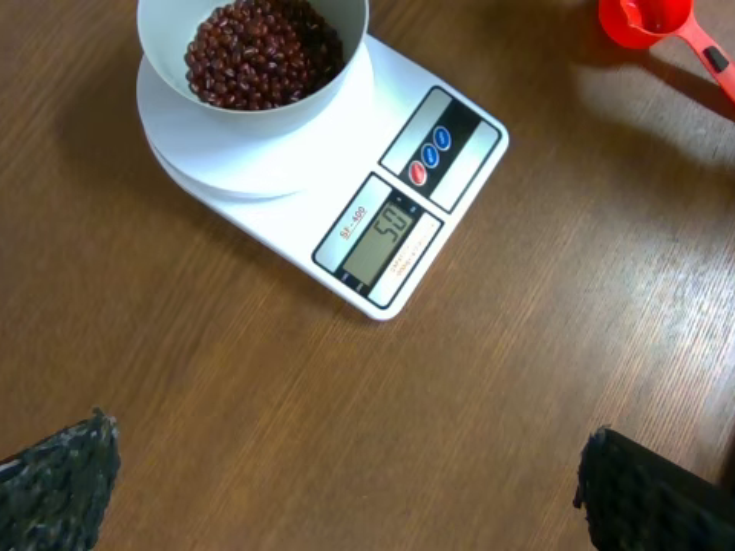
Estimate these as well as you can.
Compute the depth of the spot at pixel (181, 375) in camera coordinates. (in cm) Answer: Looks like 29.9 cm.
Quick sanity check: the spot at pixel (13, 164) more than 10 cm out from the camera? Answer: yes
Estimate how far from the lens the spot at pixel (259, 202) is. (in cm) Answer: That's 29.7 cm.
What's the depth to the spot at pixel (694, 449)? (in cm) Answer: It's roughly 30.5 cm from the lens.
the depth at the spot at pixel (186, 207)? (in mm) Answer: Roughly 322 mm from the viewpoint.
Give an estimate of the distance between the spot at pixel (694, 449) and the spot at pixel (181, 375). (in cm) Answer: roughly 31.6 cm
